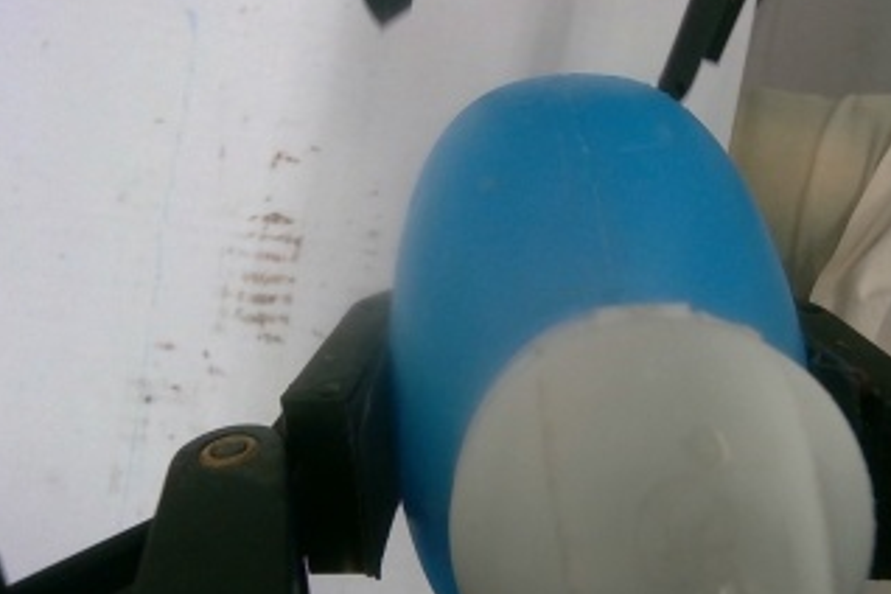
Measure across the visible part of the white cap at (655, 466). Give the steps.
True size ≈ 4.0 cm
Edges: (458, 466), (864, 466)
Size in the image = 864 − 458 = 406 px
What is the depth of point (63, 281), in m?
0.339
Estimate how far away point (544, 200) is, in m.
0.078
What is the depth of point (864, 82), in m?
1.012
